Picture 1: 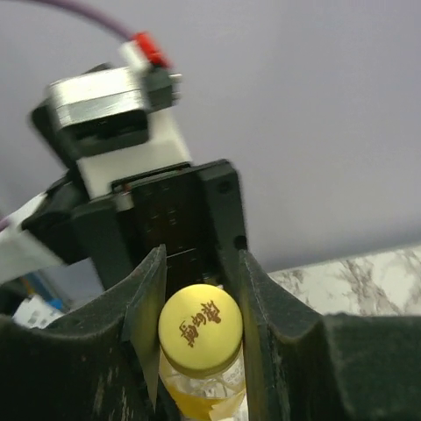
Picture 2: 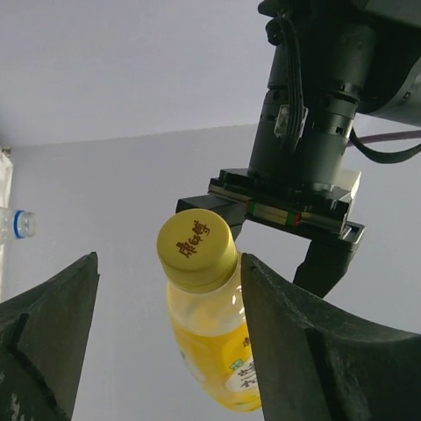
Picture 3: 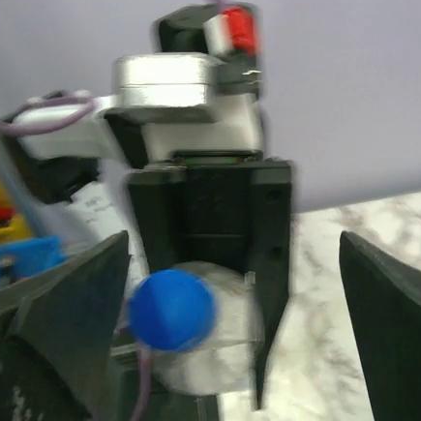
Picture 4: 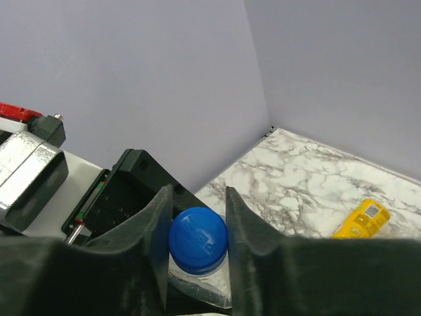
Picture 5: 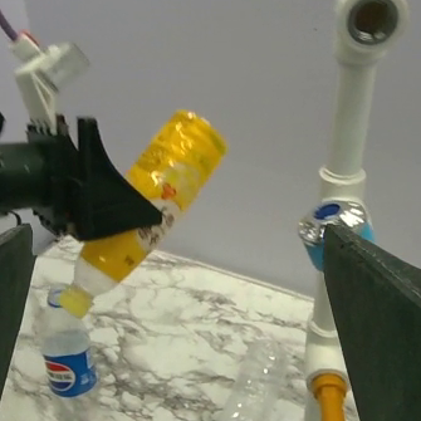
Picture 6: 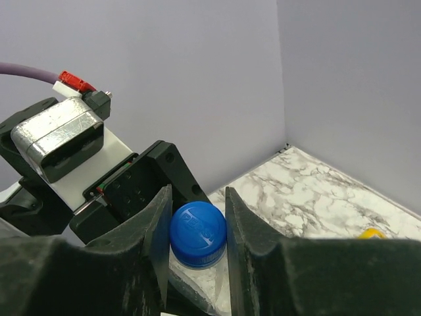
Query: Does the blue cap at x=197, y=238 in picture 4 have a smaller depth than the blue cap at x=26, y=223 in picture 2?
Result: yes
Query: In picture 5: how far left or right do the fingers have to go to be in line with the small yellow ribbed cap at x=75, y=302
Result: left by 10.2 cm
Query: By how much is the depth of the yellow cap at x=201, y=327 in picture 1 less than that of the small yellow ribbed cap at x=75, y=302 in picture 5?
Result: 33.4 cm
